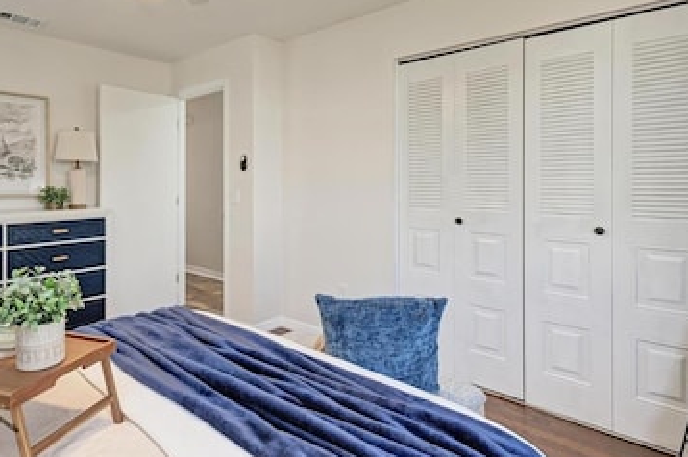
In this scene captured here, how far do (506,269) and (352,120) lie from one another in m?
1.48

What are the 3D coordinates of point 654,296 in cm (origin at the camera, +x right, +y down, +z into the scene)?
(145, 30, 254)

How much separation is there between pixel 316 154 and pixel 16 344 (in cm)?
275

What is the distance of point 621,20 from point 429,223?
150 centimetres

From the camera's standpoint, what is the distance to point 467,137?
9.77ft

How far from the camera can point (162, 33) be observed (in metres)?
3.39

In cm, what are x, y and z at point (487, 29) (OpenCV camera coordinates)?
(82, -120, 281)

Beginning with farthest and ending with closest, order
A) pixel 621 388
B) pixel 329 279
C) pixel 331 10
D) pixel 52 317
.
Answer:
pixel 329 279 → pixel 331 10 → pixel 621 388 → pixel 52 317

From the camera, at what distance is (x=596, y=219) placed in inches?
104

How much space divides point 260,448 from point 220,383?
0.34m

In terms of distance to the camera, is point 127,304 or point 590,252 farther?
point 127,304

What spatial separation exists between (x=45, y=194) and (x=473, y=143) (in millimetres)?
3226

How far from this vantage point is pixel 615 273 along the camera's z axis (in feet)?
8.58

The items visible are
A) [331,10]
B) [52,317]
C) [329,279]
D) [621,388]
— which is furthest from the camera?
[329,279]

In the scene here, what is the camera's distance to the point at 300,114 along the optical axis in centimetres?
378

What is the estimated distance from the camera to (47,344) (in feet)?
4.03

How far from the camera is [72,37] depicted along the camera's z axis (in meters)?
3.33

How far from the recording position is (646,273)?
8.36 ft

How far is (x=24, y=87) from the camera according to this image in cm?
319

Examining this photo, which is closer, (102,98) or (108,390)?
(108,390)

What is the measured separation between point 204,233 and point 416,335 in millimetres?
4731

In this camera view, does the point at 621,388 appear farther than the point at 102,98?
No

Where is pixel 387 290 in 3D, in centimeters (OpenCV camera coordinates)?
(26, 42, 343)
